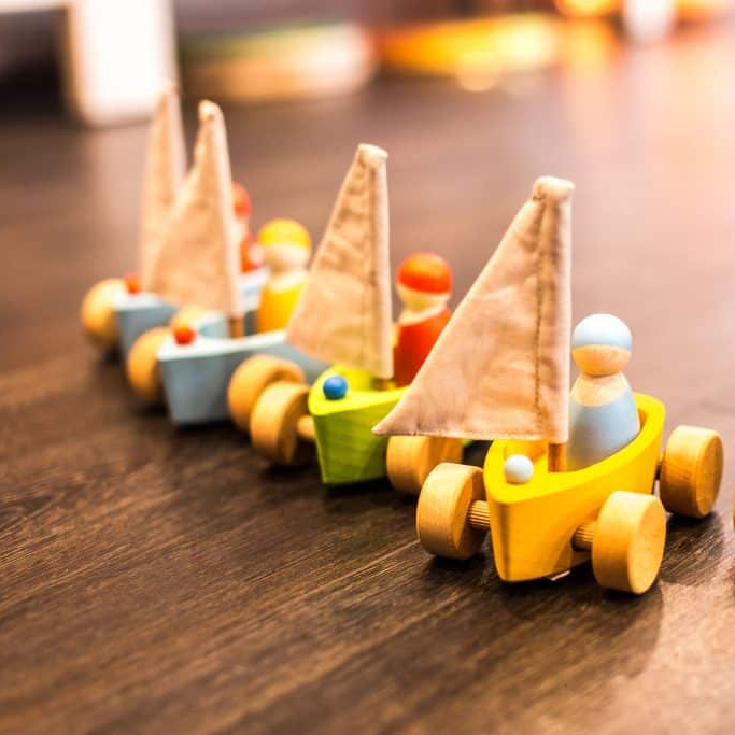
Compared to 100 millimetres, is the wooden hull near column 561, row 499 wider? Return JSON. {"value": false}
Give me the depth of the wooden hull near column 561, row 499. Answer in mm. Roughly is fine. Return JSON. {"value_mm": 598}
